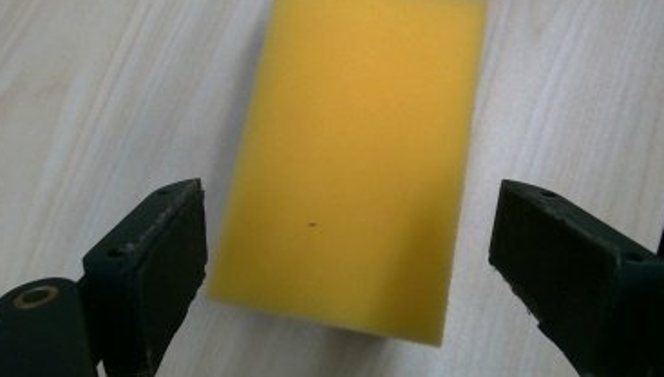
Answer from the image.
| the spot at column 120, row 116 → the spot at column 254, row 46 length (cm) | 6 |
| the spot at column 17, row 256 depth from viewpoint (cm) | 14 |
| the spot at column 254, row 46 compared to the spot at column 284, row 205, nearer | spot at column 284, row 205 |
